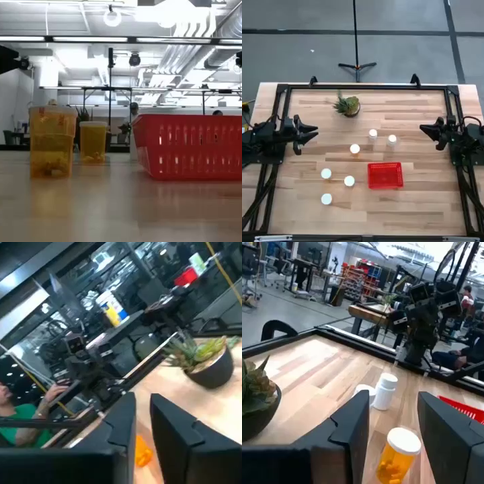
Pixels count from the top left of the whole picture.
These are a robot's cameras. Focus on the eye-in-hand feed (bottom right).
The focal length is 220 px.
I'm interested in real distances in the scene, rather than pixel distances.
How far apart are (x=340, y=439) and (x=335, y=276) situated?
5.05 metres

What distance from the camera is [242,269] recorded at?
3.80m

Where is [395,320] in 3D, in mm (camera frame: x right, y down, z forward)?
(89, -116, 601)

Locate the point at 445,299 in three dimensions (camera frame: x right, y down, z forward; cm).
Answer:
(21.0, -16.0, 53.7)

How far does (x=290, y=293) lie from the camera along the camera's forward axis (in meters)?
5.31

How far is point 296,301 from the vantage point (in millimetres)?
5311

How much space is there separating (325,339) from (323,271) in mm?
4513

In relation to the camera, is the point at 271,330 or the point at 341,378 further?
the point at 271,330

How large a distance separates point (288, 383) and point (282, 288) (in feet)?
18.32

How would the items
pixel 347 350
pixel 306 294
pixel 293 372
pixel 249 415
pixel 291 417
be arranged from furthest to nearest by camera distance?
1. pixel 306 294
2. pixel 347 350
3. pixel 293 372
4. pixel 291 417
5. pixel 249 415

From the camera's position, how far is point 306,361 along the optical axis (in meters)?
0.57

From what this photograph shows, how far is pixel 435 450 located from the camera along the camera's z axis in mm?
81

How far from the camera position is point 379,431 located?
389mm

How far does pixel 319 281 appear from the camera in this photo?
197.09 inches

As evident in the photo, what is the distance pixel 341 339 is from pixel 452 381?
414mm

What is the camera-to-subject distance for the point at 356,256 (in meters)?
4.56

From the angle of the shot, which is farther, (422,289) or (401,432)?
(422,289)
